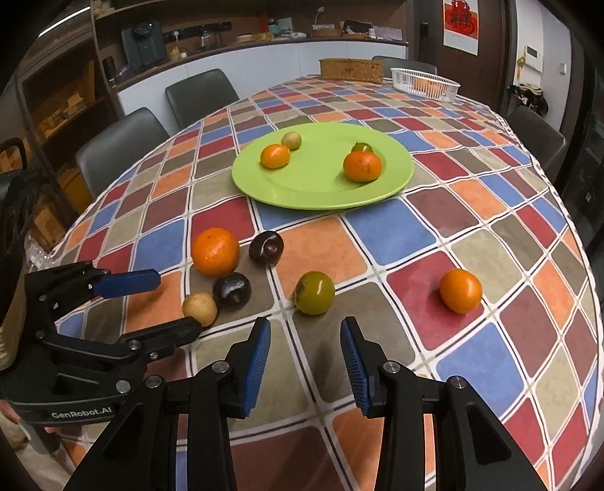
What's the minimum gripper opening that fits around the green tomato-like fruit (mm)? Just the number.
26

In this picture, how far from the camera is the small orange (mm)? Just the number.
133

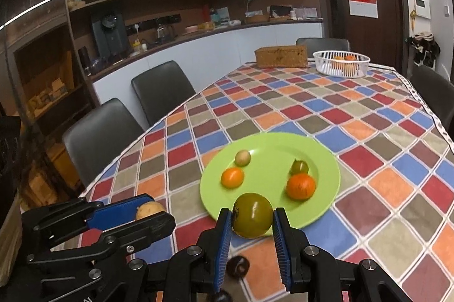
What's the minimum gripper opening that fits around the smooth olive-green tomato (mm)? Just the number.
23

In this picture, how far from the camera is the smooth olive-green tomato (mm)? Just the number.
108

